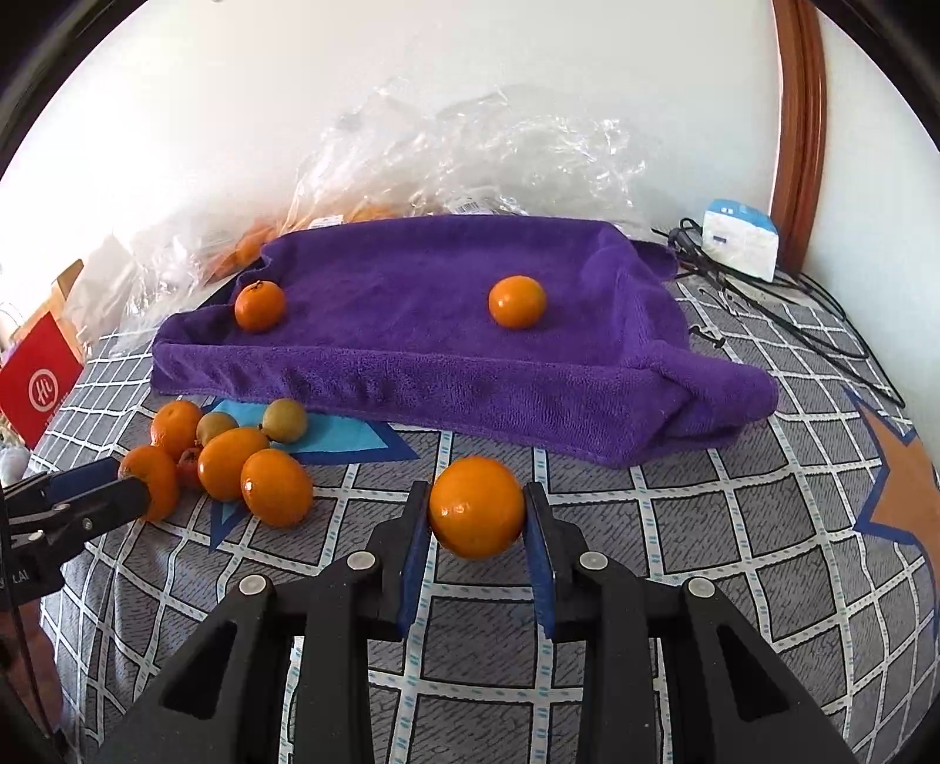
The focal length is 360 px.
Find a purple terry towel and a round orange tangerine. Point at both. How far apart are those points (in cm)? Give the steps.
Purple terry towel: pixel (447, 329), depth ≈ 22.1 cm
Round orange tangerine: pixel (477, 515), depth ≈ 9.8 cm
Difference in the image plane ≈ 7.8 cm
Depth difference = 22.1 - 9.8 = 12.3 cm
Total distance = sqrt(difference in the image plane^2 + depth difference^2) = sqrt(7.8^2 + 12.3^2) = 14.6 cm
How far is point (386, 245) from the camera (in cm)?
31.0
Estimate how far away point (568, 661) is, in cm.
9.4
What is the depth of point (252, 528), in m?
0.133
